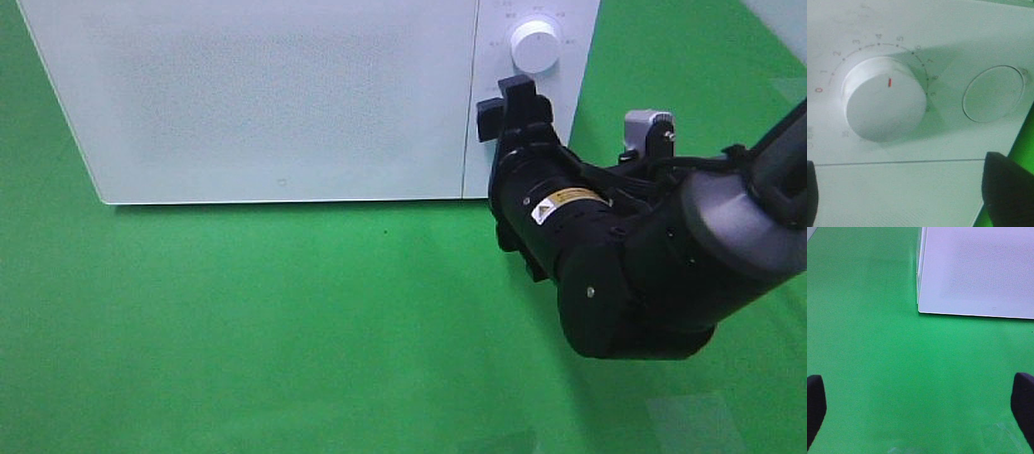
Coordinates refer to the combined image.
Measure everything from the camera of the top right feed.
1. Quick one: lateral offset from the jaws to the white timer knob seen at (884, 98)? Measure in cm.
left 0.3
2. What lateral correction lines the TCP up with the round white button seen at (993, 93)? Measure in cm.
right 5.4
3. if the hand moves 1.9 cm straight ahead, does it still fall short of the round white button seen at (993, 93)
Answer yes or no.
yes
